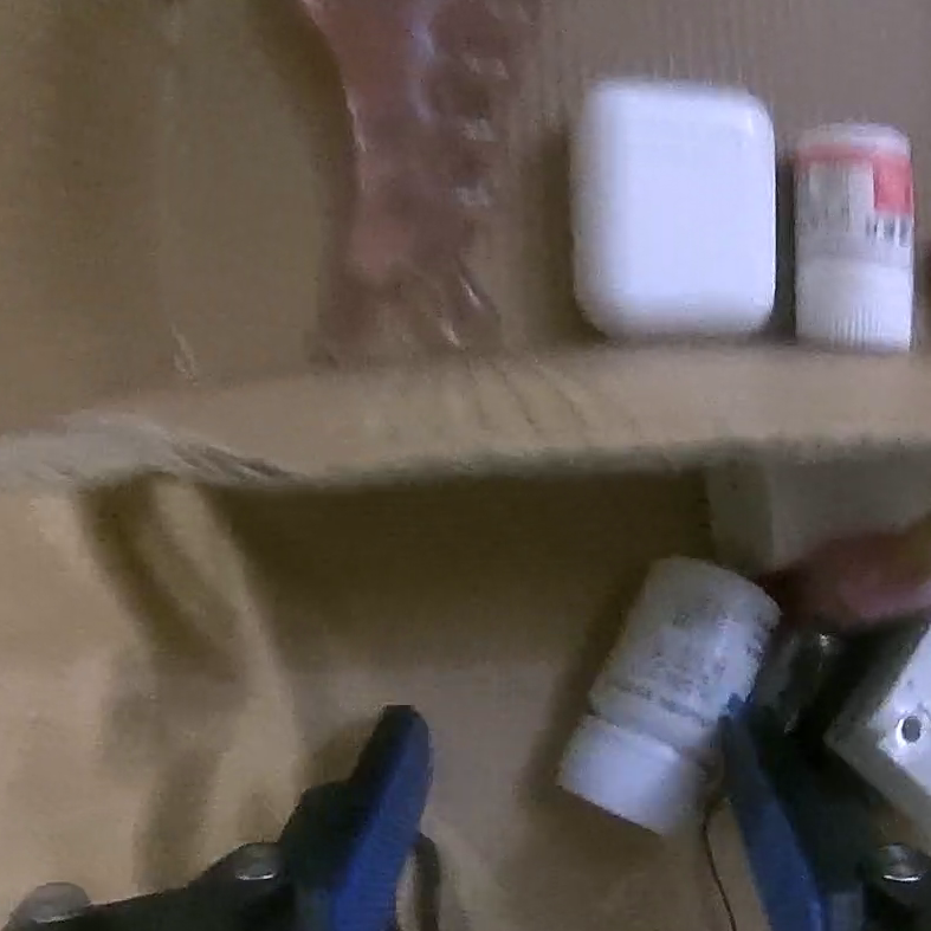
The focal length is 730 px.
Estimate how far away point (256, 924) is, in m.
0.066
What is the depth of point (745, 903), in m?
0.131
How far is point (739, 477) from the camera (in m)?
0.132
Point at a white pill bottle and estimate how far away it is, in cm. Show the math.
Position in the image: (693, 641)
Opposite edges: (616, 815), (723, 569)
Size in pixels = √((723 − 616)² + (815 − 569)²) = 268 px
Real size ≈ 4.6 cm
Distance from the camera = focal length × real size ÷ size in pixels = 730 × 4.6 ÷ 268 = 12.5 cm
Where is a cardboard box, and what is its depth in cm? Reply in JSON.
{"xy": [63, 251], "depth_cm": 8.7}
